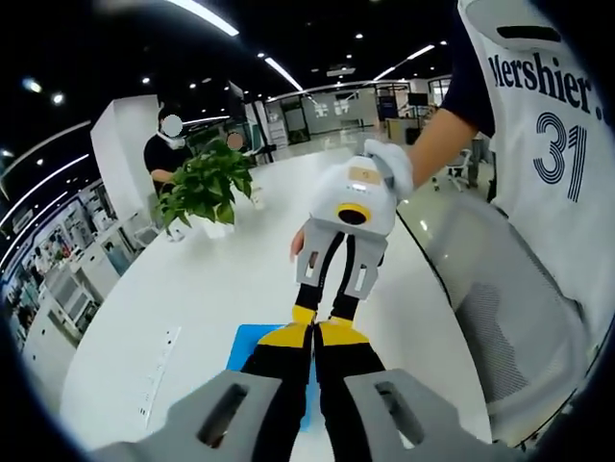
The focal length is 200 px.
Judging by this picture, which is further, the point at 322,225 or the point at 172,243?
the point at 172,243

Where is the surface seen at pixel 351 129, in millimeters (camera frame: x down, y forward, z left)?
(-3107, 5524, -1208)

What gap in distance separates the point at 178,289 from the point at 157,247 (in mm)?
473

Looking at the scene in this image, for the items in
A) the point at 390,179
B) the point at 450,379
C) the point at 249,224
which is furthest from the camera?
the point at 249,224

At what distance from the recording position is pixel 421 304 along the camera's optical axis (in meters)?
0.31

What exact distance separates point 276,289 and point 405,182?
1.201ft

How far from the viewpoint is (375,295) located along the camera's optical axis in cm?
36.2

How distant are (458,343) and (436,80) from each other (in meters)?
6.74

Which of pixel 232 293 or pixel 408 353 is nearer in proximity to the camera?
pixel 408 353

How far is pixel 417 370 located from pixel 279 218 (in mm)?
633

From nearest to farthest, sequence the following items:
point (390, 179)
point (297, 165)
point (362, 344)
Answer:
point (362, 344)
point (390, 179)
point (297, 165)

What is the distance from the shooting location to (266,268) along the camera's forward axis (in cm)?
50.6

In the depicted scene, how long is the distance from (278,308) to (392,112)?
21.516 ft

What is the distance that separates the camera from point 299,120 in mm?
5574

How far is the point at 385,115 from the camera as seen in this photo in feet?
16.92

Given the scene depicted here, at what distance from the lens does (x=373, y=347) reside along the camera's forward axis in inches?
10.74

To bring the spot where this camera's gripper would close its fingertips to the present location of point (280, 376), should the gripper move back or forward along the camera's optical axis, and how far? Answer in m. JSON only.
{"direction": "back", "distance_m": 0.057}

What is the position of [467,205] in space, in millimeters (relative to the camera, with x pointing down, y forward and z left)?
(-52, 308, -305)

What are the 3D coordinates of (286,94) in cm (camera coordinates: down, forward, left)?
(-421.9, 519.4, 75.6)

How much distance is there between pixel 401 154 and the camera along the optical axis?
0.495ft

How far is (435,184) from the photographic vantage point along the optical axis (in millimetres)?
2451

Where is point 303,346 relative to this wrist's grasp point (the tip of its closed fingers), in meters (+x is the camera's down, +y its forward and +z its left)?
(-0.003, -0.028, 0.008)

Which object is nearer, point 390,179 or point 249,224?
point 390,179

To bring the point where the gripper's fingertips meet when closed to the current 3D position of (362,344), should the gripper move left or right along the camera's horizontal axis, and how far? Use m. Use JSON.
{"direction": "right", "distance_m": 0.020}

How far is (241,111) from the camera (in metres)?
1.59

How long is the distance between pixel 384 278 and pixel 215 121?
5.50 meters

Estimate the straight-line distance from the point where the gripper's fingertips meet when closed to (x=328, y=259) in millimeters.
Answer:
89
